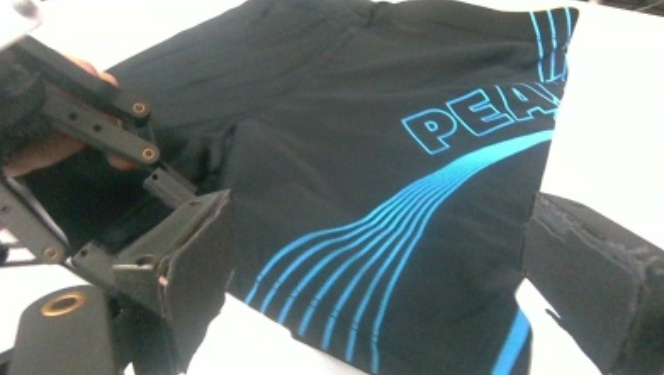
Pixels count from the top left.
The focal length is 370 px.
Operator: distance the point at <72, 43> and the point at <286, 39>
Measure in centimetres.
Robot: roughly 23.4 centimeters
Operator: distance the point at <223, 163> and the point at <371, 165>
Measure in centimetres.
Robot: roughly 9.6 centimeters
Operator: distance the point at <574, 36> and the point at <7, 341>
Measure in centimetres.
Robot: roughly 44.0 centimeters
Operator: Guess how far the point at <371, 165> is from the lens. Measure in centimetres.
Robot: Estimated at 23.3 centimeters.
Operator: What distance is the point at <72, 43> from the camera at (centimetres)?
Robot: Roughly 39.2 centimeters from the viewpoint.
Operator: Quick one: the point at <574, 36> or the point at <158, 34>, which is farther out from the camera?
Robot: It would be the point at <158, 34>.
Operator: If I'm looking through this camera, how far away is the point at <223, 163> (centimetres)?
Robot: 24.3 centimeters, roughly.
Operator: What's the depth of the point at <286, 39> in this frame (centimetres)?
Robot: It's about 34.7 centimeters away.
